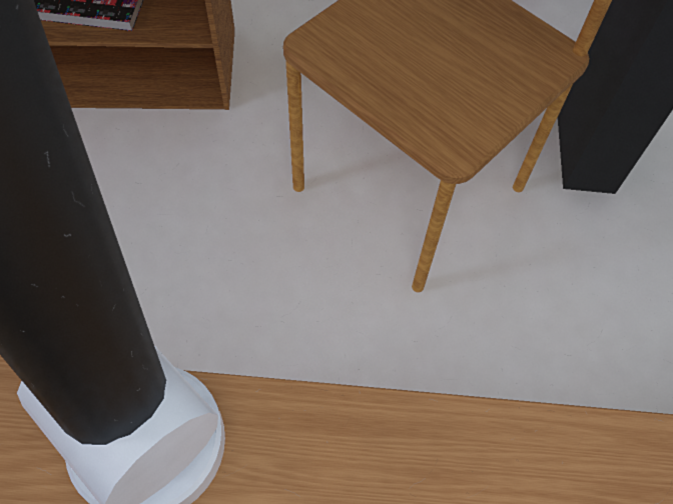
**please estimate depth for the spot at (72, 458)
Tell me briefly.**
Somewhere near 498 millimeters.

**What is the depth value of the spot at (431, 314)? Tell me briefly.**
1516 millimeters from the camera.

**Which is nearer to us in this shot, the spot at (82, 178) or the spot at (194, 410)? Tell me briefly.**
The spot at (82, 178) is the nearer one.

**How much farther into the scene does the spot at (125, 394) lie than the spot at (49, 328)? Tell me briefly.**
101 millimeters.

**From the camera, how far is the spot at (64, 363)? Tell me briefly.**
Somewhere near 365 millimeters.

